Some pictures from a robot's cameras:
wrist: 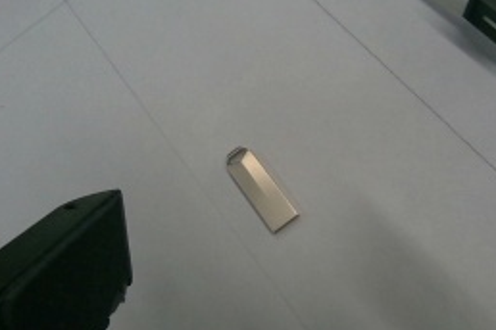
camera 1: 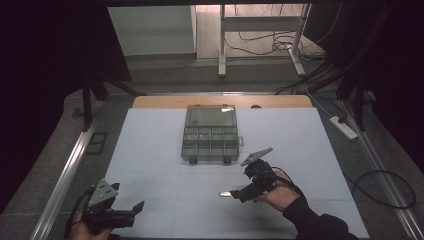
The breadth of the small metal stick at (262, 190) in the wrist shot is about 1.3 centimetres.
